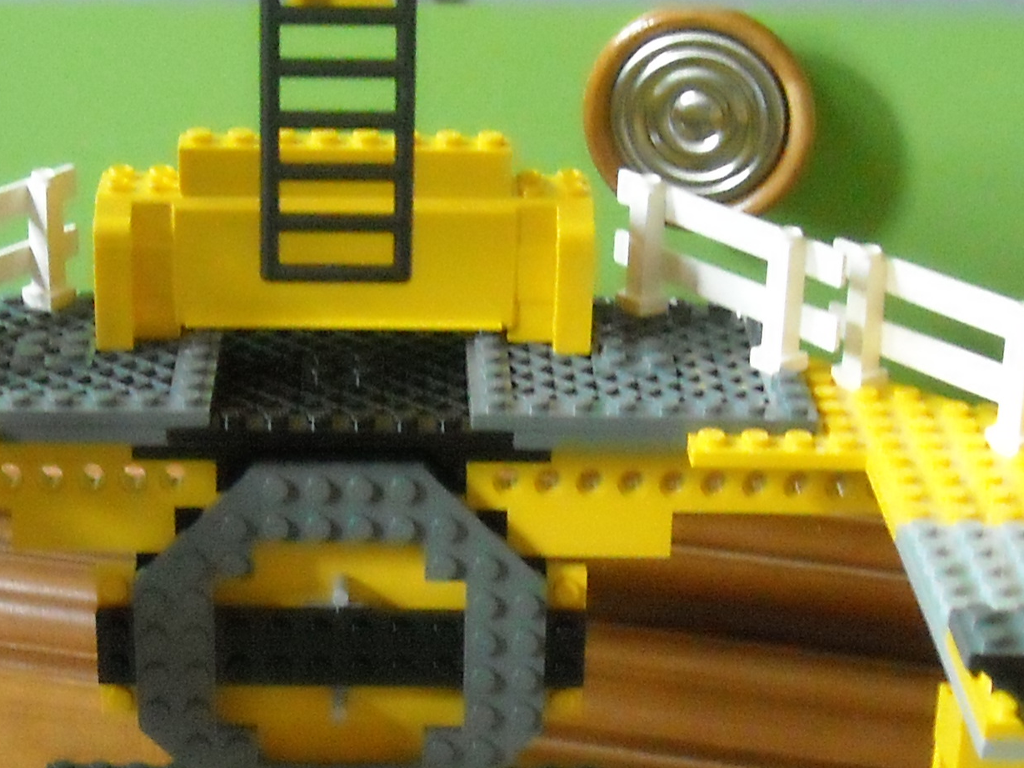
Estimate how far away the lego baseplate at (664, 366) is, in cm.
53.6
